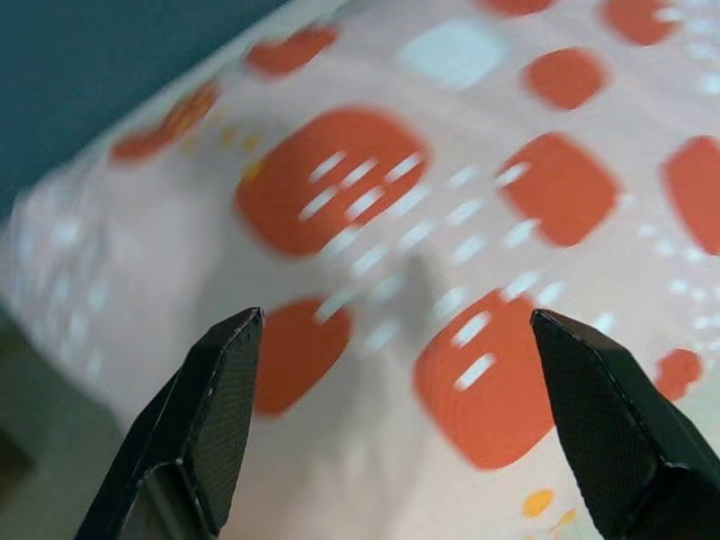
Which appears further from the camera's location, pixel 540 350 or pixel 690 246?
pixel 690 246

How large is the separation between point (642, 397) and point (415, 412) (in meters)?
0.099

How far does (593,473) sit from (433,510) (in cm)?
9.3

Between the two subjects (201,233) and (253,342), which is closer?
(253,342)

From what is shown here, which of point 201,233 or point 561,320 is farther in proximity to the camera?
point 201,233

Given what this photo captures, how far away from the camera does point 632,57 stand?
227mm

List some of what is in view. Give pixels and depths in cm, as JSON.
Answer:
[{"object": "pillow", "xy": [372, 204], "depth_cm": 18.9}]

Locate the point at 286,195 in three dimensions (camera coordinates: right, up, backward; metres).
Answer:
(-0.032, 0.029, -0.193)

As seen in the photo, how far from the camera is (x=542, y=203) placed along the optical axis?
193mm

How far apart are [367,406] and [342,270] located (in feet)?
0.169

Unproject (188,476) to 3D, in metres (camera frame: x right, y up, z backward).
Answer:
(-0.026, -0.032, -0.068)

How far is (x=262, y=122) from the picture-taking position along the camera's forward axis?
207 mm

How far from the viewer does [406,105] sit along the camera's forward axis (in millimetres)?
206

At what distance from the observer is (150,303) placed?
7.45 inches

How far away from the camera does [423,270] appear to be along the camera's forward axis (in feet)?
0.580

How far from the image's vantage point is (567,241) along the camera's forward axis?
19.0 cm

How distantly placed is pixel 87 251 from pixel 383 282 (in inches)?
5.23

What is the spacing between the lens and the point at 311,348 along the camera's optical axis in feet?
0.573
